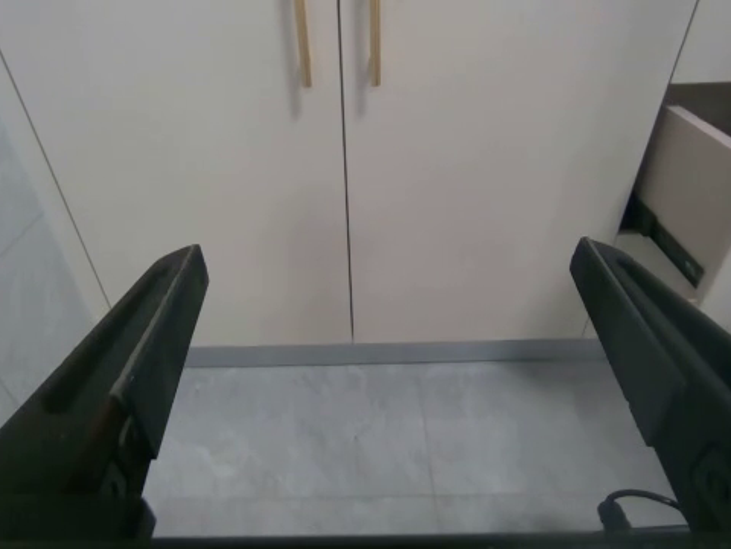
Q1. Depth-wise, pixel (623, 435) or the cabinet doors at (478, 151): which comes first? Answer in a sentence.
A1. That's the cabinet doors at (478, 151).

Q2. Between pixel (463, 357) and pixel (96, 250), which is further from where the shot was taken? Answer in a sentence.
A2. Pixel (463, 357) lies farther out.

Q3. How far is pixel (200, 488) located from the cabinet doors at (478, 151) (inches)? Tell me briefly.
A3. 27.4 inches or so.

Q4. camera to pixel (140, 34) distance pls
(Unit: inches) Answer in a sentence.
A4. The camera is 23.2 inches from pixel (140, 34).

